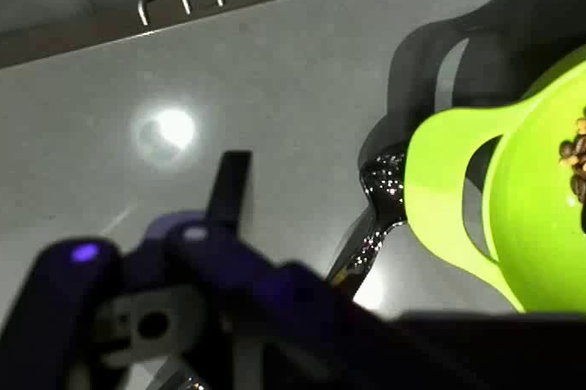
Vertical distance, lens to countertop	365 mm.
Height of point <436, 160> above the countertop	81 mm.
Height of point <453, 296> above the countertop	0 mm.
